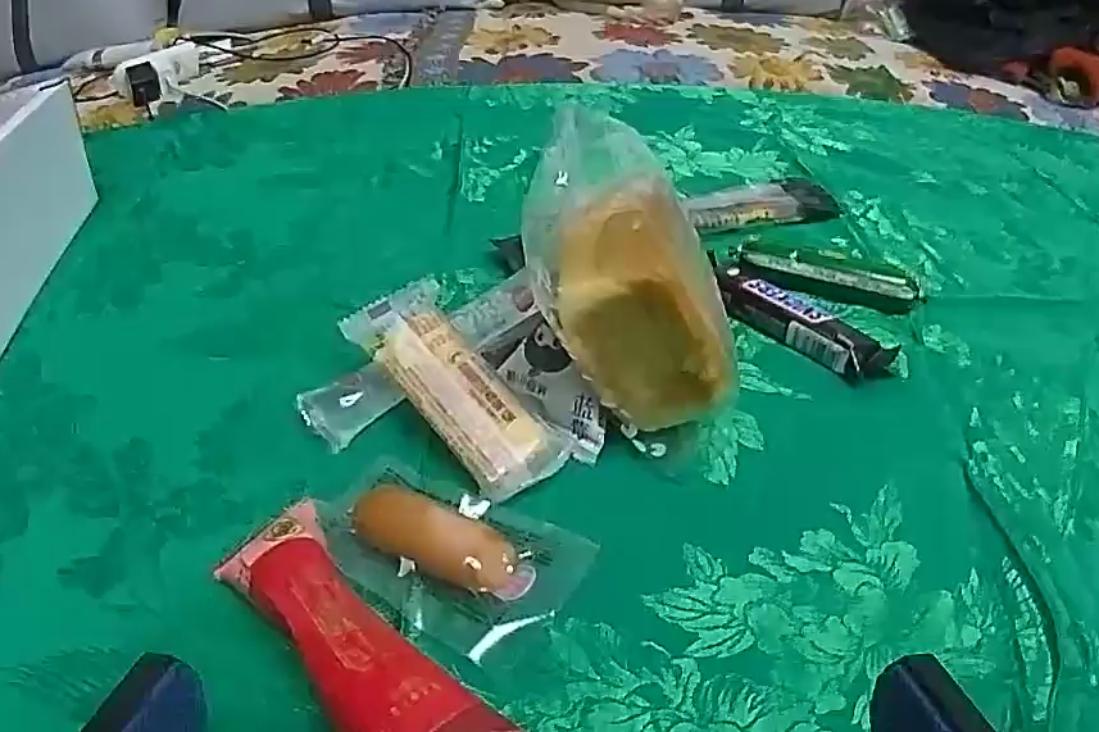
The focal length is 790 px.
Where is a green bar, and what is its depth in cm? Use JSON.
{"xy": [831, 277], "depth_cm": 37.9}
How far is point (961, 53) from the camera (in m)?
1.058
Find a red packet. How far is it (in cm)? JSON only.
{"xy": [382, 681], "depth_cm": 19.8}
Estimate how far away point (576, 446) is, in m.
0.300
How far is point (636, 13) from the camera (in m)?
1.139
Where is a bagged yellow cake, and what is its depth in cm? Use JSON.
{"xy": [639, 309], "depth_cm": 26.1}
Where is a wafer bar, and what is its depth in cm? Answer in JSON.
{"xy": [453, 392], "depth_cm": 29.6}
